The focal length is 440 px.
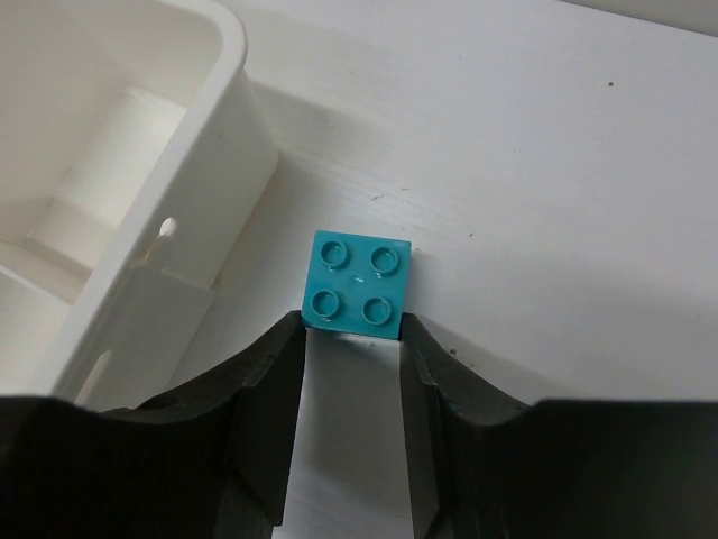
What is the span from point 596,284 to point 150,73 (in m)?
0.173

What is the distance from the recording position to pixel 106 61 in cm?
16.4

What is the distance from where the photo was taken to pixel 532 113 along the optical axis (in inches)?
6.15

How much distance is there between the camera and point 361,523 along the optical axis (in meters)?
0.138

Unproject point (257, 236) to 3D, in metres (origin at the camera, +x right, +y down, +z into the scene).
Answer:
(-0.041, -0.011, 0.160)

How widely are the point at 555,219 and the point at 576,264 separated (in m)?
0.016

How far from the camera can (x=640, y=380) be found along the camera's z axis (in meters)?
0.135

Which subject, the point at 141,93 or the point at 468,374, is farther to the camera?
the point at 141,93

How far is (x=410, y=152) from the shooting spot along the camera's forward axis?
0.159 m

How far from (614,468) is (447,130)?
0.144 m

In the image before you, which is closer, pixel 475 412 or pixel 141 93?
pixel 475 412

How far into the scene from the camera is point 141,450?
0.047 m

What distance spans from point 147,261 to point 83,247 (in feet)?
0.248

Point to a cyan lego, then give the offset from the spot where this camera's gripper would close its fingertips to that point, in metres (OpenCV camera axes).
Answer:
(359, 283), offset (0.003, -0.014, -0.014)

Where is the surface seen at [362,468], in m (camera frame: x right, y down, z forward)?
(-0.002, 0.065, 0.141)

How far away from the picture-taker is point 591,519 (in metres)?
0.029

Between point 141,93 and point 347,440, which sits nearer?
point 347,440

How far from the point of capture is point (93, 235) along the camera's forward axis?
0.550 ft
